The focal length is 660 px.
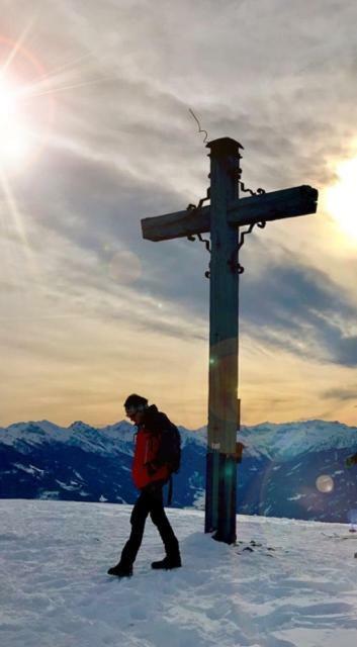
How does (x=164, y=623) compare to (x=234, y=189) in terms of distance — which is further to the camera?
(x=234, y=189)

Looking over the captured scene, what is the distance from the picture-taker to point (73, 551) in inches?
380

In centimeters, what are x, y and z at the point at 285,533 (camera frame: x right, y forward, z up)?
(219, 1345, -429)

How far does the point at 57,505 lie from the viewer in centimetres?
1709

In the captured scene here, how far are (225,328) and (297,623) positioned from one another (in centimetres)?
546

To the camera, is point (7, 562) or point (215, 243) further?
point (215, 243)

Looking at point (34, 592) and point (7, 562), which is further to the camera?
point (7, 562)

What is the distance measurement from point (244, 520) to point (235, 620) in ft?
33.6

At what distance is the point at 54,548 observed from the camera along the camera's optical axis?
9.88 meters

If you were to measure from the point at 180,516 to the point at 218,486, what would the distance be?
580 centimetres

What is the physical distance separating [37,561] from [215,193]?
6.45m

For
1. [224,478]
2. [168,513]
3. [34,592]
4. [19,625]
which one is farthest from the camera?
[168,513]

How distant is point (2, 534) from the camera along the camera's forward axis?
1108 centimetres

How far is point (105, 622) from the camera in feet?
19.7

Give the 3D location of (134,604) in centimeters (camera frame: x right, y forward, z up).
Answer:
(-44, 655, -280)

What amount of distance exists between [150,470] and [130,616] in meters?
2.08

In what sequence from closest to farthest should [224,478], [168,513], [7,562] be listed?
[7,562] → [224,478] → [168,513]

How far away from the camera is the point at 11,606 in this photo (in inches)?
259

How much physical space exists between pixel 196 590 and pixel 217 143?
7286 millimetres

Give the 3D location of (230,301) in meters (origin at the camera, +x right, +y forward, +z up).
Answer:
(0.85, 10.84, 0.36)

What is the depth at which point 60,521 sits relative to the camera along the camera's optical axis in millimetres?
13305

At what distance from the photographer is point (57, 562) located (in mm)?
8797

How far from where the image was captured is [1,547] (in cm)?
989
